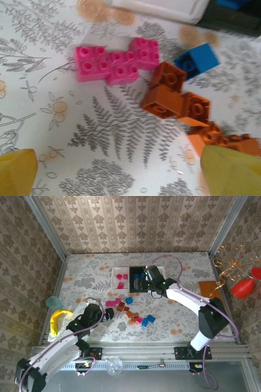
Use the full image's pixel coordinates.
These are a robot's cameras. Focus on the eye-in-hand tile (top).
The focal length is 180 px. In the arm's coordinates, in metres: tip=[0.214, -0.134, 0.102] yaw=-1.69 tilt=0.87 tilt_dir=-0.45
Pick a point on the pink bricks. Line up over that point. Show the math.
Pink bricks: pixel (104, 65)
Spot straight below the gripper: (85, 157)
Gap right in the picture ≈ 0.010 m
Gap up in the picture ≈ 0.087 m
Picture right, in the arm's axes = (cos(yaw), sin(yaw)) = (cos(-1.69), sin(-1.69)) = (-0.119, -0.993)
Picture up, in the arm's axes = (-sin(yaw), cos(yaw)) = (0.993, -0.119)
Move = gap right × picture right + gap up × picture up = 0.010 × (-0.119, -0.993) + 0.087 × (0.993, -0.119) = (0.085, -0.020) m
Target = tip + move = (0.214, -0.134) + (0.085, -0.020) = (0.299, -0.154) m
Distance to move = √(0.085² + (-0.020)²) = 0.087 m
Lined up before moving (within 0.02 m)? 0.087 ≥ 0.02, so no
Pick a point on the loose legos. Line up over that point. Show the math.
Loose legos: pixel (169, 95)
Spot straight below the gripper: (85, 157)
Gap right in the picture ≈ 0.076 m
Gap up in the picture ≈ 0.058 m
Picture right, in the arm's axes = (cos(yaw), sin(yaw)) = (cos(-1.69), sin(-1.69)) = (-0.119, -0.993)
Picture up, in the arm's axes = (-sin(yaw), cos(yaw)) = (0.993, -0.119)
Move = gap right × picture right + gap up × picture up = 0.076 × (-0.119, -0.993) + 0.058 × (0.993, -0.119) = (0.049, -0.082) m
Target = tip + move = (0.214, -0.134) + (0.049, -0.082) = (0.263, -0.216) m
Distance to move = √(0.049² + (-0.082)²) = 0.096 m
Lined up before moving (within 0.02 m)? 0.096 ≥ 0.02, so no
